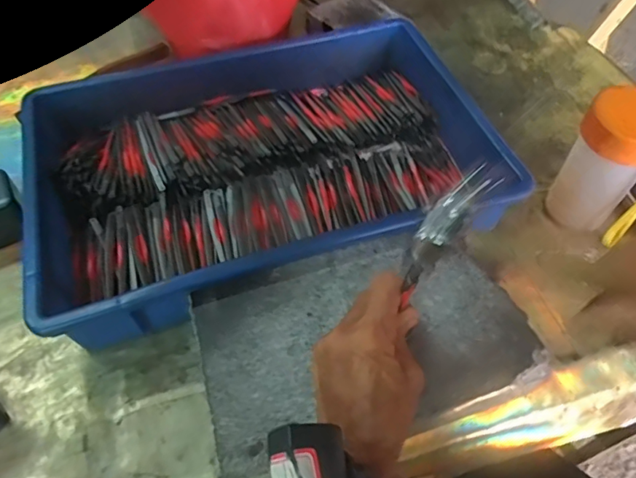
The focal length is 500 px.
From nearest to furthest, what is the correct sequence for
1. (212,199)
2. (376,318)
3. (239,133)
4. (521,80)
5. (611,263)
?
(611,263)
(376,318)
(212,199)
(239,133)
(521,80)

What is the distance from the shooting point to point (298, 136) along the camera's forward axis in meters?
0.538

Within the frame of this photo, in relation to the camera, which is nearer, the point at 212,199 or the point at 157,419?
the point at 157,419

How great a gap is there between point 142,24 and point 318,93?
289 mm

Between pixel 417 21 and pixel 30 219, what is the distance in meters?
0.550

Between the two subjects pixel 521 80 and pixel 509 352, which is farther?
pixel 521 80

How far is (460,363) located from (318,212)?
7.64 inches

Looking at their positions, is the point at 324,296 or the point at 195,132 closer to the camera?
the point at 324,296

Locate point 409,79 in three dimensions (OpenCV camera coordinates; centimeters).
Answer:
(10.6, -18.4, 58.0)

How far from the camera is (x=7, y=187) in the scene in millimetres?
472

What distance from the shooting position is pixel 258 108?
1.841 ft

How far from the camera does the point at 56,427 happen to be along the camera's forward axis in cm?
38.5

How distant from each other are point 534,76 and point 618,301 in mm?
509

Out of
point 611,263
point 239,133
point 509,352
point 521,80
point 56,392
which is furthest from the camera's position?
point 521,80

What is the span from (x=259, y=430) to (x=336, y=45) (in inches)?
17.25

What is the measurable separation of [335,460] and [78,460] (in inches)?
9.28

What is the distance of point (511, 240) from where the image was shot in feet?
1.581

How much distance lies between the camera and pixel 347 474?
0.237 metres

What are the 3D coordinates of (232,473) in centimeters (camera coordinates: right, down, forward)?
(-5.5, 15.0, 31.8)

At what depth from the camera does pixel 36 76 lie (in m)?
0.637

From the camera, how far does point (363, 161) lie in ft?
1.690

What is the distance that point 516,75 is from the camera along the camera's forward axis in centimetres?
63.4

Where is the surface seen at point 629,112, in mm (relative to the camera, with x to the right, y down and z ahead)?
(252, -102, 400)
